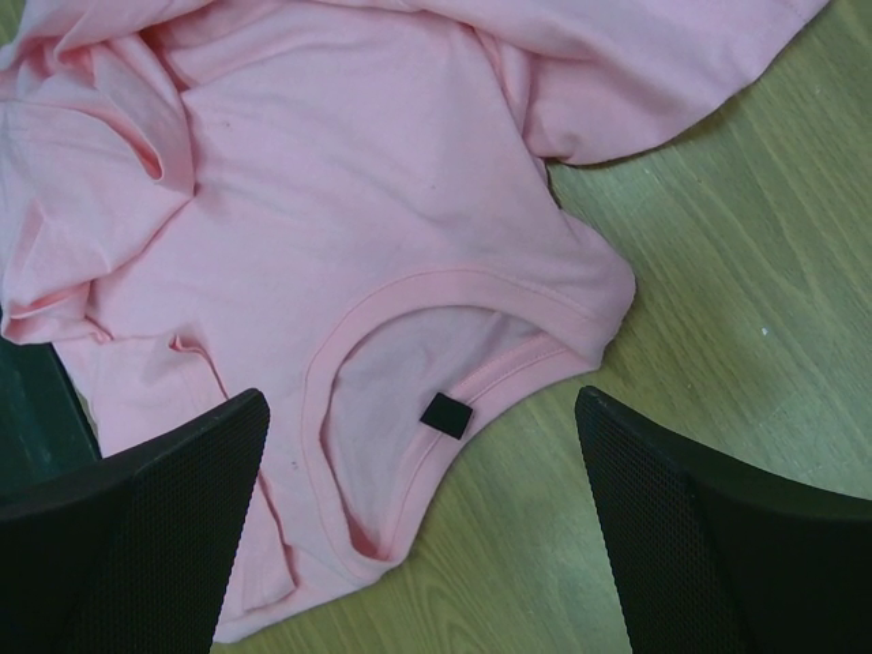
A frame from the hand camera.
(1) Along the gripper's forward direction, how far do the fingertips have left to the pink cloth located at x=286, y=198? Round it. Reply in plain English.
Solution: The approach-axis offset between the TCP and the pink cloth is 15 centimeters.
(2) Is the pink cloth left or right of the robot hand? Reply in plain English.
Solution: Compared with the jaws, the pink cloth is off to the left.
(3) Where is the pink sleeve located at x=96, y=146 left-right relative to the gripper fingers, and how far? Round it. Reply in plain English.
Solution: The side offset from the fingertips to the pink sleeve located at x=96, y=146 works out to 19 centimeters left.
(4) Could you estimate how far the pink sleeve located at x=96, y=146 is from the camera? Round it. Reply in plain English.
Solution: Seen from the camera, the pink sleeve located at x=96, y=146 lies at a depth of 30 centimeters.
